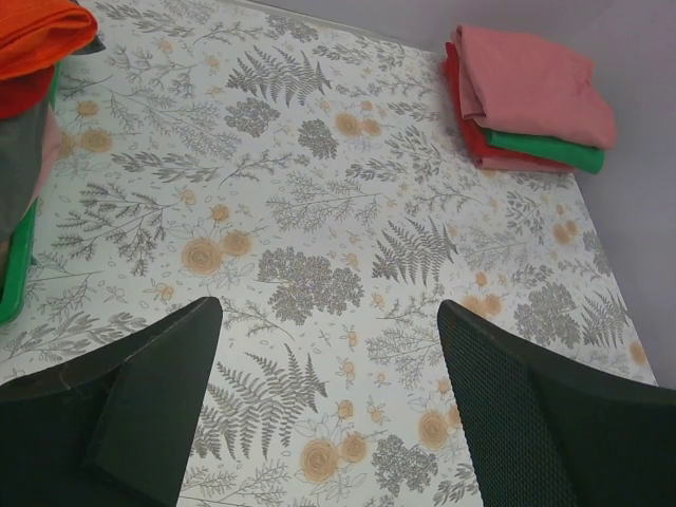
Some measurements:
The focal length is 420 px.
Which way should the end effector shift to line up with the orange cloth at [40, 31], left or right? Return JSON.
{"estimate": "left"}
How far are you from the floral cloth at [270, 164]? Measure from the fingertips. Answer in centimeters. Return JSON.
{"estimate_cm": 38.6}
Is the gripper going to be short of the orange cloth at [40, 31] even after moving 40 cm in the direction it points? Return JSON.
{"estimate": false}
